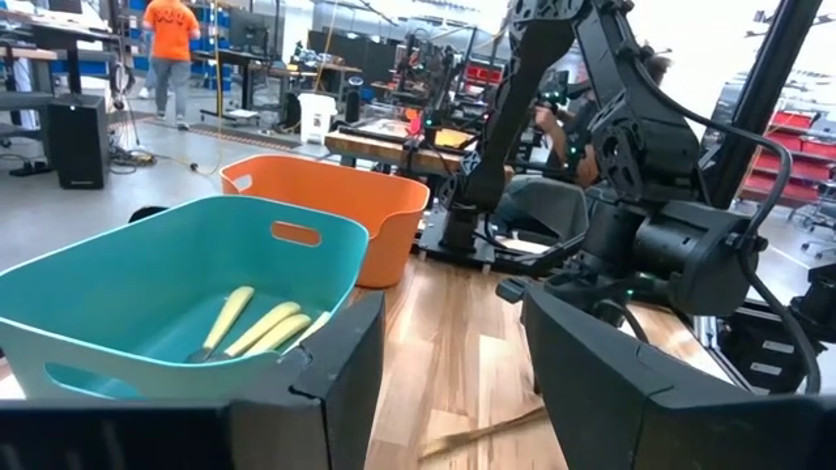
Q1. If someone accidentally deleted half the image and the part of the teal bin seen at 111,304 survived, which half went, right or left?
a: right
b: left
A1. a

Q2. Sorting the image centre and the teal bin seen at 111,304 by x descending, which comes first, the centre or the object?
a: the object
b: the centre
A2. b

